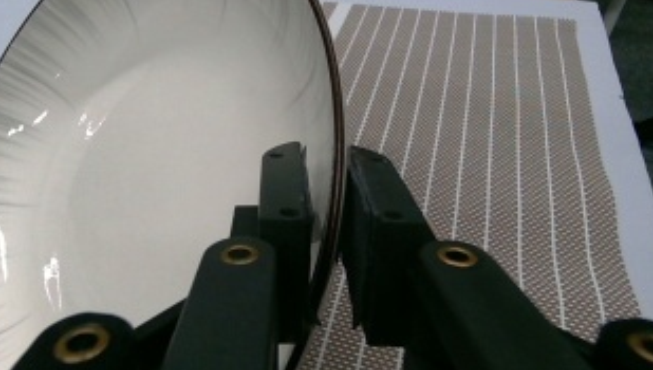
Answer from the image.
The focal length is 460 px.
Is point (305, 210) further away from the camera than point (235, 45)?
no

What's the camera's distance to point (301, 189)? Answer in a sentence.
As far as I can tell, point (301, 189) is 8.6 cm from the camera.

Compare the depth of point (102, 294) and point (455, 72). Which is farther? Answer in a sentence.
For point (102, 294) versus point (455, 72), the deeper object is point (455, 72).

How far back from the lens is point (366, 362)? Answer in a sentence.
Seen from the camera, point (366, 362) lies at a depth of 15.8 cm.

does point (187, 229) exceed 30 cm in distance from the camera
no

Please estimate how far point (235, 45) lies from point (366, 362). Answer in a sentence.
As the crow flies, point (235, 45) to point (366, 362) is 11.2 cm.

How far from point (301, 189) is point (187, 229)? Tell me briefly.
Straight-line distance, point (187, 229) to point (301, 189): 6.9 cm.

